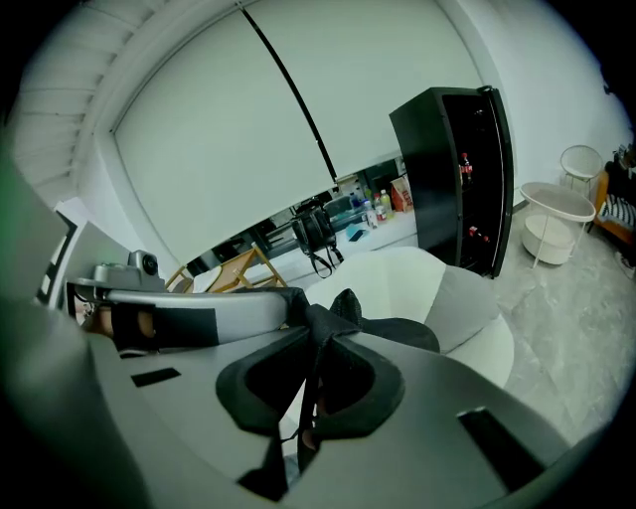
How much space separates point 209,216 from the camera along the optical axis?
104.3 cm

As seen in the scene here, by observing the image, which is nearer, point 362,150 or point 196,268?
point 362,150

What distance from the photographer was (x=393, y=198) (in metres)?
1.01

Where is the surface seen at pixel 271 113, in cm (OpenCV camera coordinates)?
(-27.8, -86.4, 73.7)

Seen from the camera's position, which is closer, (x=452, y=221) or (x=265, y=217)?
(x=452, y=221)

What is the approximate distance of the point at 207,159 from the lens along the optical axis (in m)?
0.84

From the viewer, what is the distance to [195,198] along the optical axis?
38.08 inches

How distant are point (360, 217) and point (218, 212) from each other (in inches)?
44.27

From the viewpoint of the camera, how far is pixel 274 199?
1009mm

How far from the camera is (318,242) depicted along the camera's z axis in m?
1.02

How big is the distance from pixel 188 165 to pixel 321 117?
1021mm

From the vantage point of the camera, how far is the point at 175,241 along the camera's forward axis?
3.712ft

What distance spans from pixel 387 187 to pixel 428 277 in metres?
1.04

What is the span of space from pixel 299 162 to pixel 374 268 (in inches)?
31.34

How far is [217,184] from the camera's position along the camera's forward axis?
93.3cm

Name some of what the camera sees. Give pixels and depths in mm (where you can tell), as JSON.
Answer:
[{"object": "backpack", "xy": [315, 230], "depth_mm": 990}, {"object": "strap", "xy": [332, 310]}]

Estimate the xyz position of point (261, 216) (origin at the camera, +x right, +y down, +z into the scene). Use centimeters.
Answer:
(-39.9, -25.1, 106.4)

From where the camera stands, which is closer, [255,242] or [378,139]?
[378,139]
